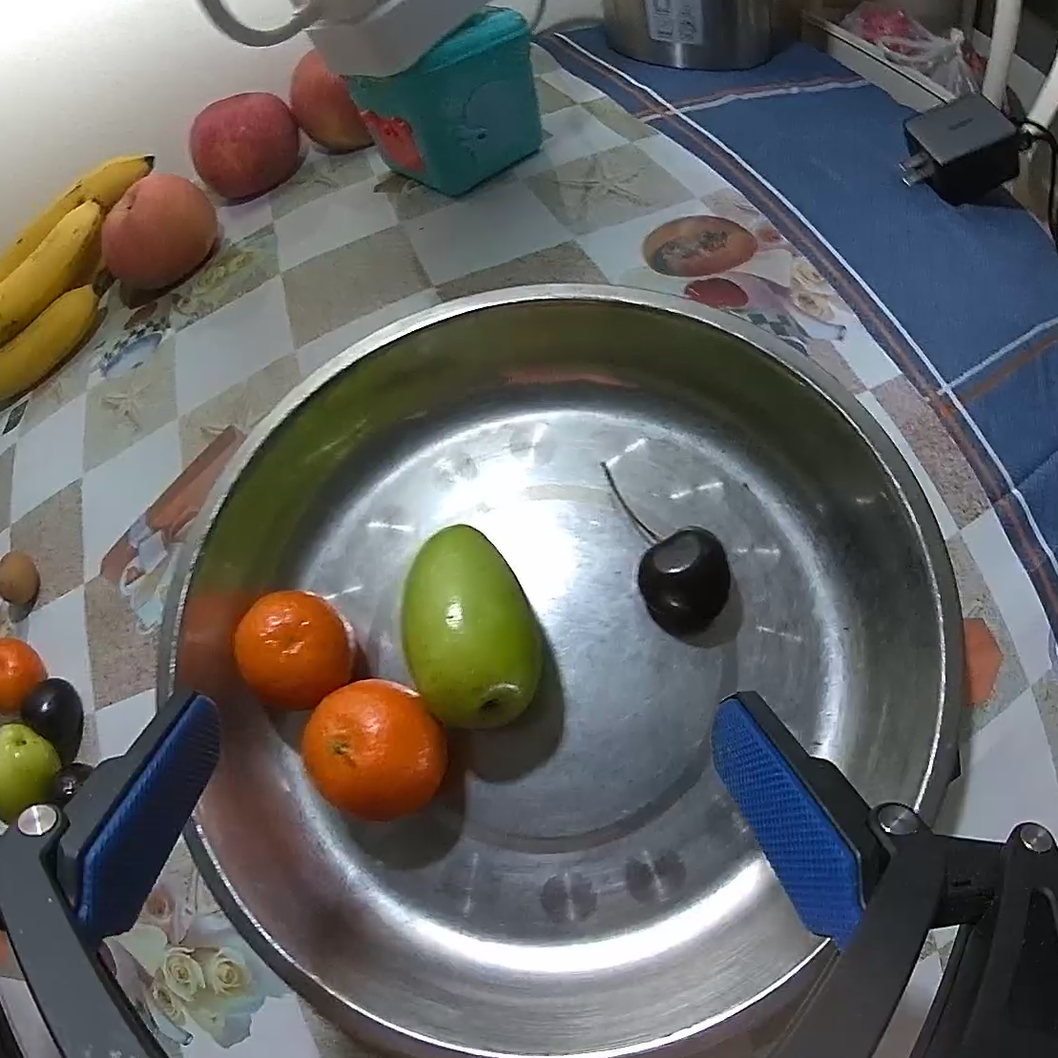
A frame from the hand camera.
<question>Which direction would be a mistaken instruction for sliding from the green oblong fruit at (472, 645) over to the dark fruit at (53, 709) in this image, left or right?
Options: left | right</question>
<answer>right</answer>
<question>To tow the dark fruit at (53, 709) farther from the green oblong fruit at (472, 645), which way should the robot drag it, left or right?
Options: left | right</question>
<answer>left</answer>
